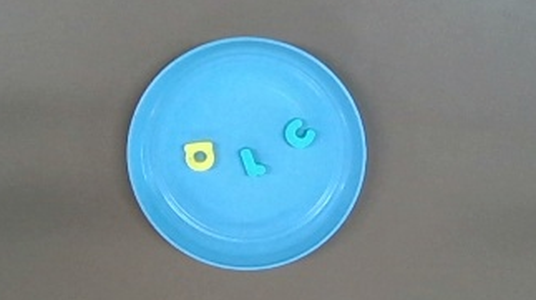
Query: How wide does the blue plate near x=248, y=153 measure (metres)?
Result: 0.198 m
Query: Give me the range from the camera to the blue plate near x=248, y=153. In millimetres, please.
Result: 549 mm
